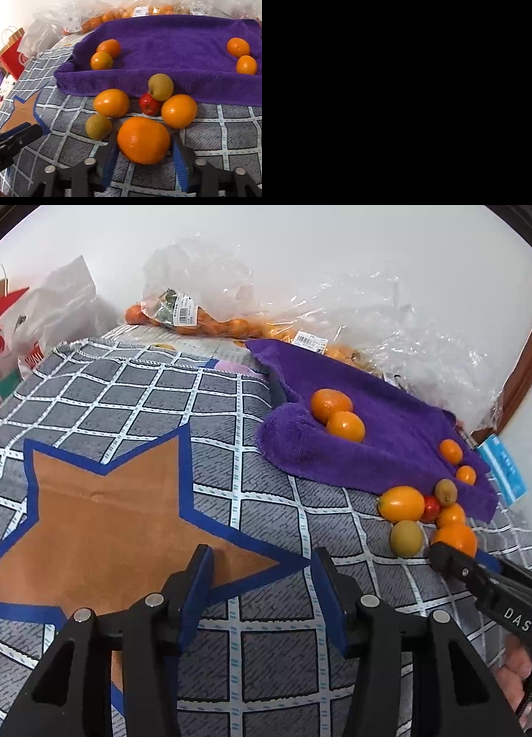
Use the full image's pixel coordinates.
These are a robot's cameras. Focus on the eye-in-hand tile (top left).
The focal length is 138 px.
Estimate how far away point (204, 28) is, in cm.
25.0
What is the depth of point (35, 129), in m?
0.131
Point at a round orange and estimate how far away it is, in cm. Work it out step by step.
Pixel: (179, 111)
Edge pixels: (168, 99), (190, 123)
Span in the image = sqrt((190 - 168)**2 + (123 - 99)**2) = 33 px
Physical span ~ 3.0 cm
Depth = focal length * physical span / span in the image = 138 * 3.0 / 33 = 12.5 cm
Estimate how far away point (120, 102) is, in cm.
13.7
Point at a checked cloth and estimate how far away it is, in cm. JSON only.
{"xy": [243, 139], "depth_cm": 10.8}
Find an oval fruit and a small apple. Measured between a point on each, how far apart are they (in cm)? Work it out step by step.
Oval fruit: at (112, 103), depth ~ 13.6 cm
Small apple: at (149, 104), depth ~ 13.6 cm
Gap across the image ~ 3.8 cm
Depth gap = 13.6 - 13.6 = 0.0 cm
Straight-line distance = sqrt(gap across the image**2 + depth gap**2) = sqrt(3.8**2 + 0.0**2) = 3.8 cm
